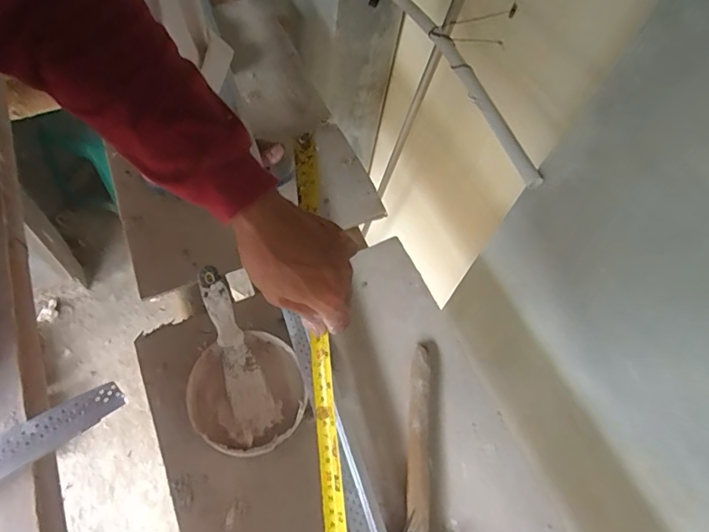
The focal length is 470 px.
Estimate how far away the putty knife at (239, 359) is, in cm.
57.7
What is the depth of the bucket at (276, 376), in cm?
57.8
